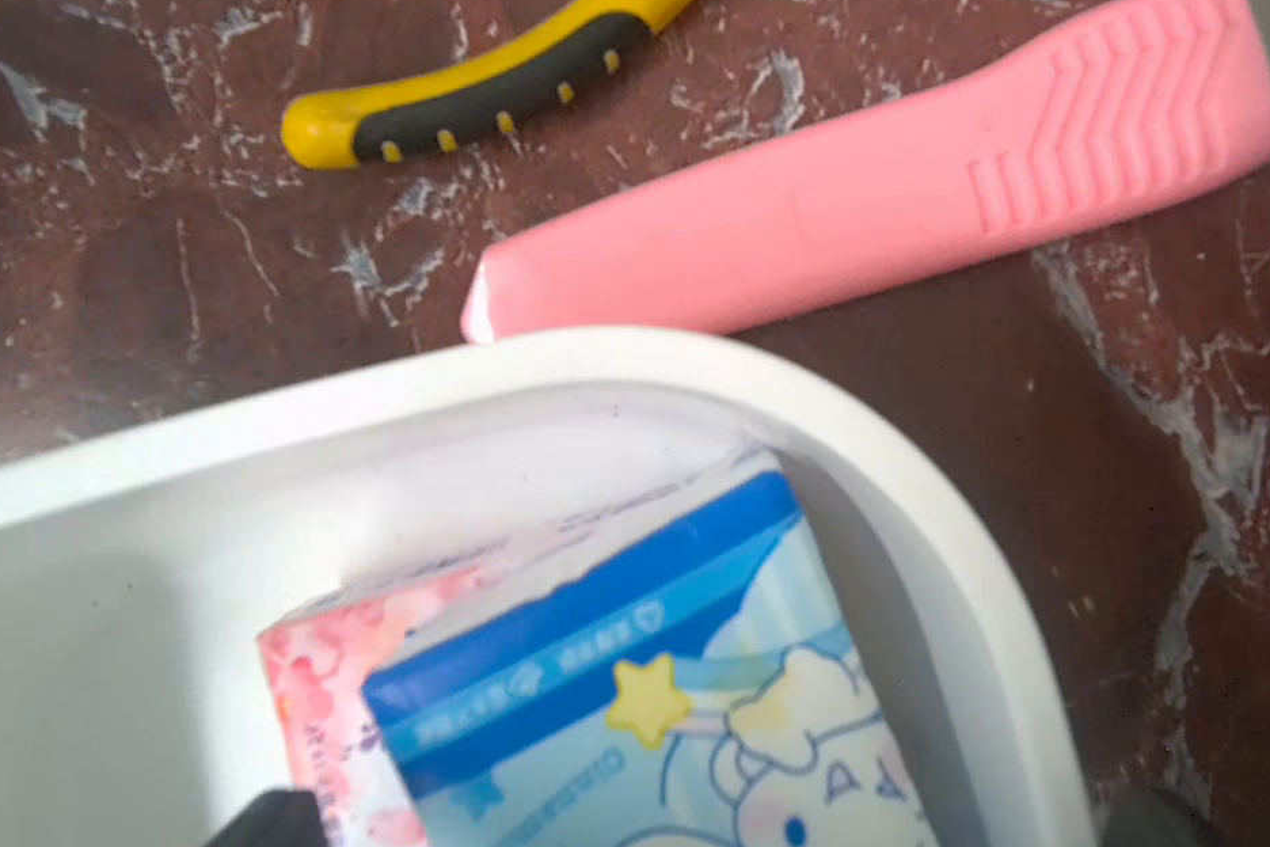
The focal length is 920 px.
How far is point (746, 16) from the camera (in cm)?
16.5
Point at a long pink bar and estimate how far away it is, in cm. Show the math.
Pixel: (1124, 114)
Edges: (462, 328), (1269, 59)
Apparent span = √((1269 − 462)² + (328 − 59)²) = 851 px
Real span ≈ 14.3 cm
Distance = focal length × real span ÷ apparent span = 920 × 14.3 ÷ 851 = 15.5 cm
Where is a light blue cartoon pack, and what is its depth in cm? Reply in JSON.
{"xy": [643, 748], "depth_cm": 9.9}
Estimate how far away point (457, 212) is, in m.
0.16
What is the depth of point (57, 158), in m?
0.16
